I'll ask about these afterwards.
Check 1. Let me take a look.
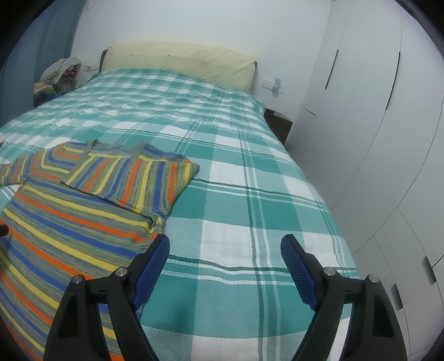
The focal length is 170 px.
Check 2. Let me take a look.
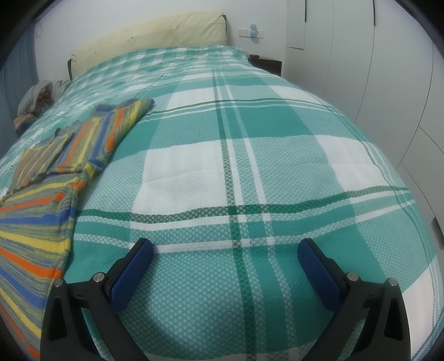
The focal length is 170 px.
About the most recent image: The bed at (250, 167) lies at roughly 132 mm from the camera.
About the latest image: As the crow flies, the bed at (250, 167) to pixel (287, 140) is 54 mm.
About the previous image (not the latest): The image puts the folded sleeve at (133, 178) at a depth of 282 mm.
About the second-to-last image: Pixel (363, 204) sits 750 mm from the camera.
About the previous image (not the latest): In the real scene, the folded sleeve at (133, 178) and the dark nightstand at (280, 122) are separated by 1417 mm, point to point.
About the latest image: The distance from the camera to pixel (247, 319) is 63 mm.
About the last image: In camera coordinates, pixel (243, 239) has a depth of 92 mm.
